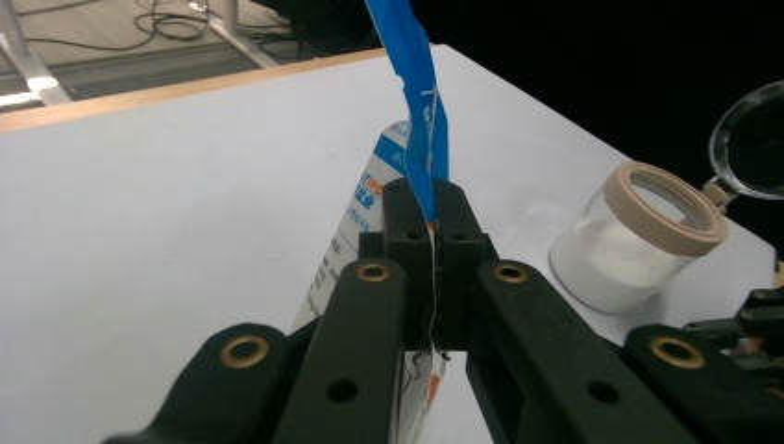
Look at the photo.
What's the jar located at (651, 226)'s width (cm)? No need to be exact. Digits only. 7
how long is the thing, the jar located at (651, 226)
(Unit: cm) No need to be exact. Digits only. 12
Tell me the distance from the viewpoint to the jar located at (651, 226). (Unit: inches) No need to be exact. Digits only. 10
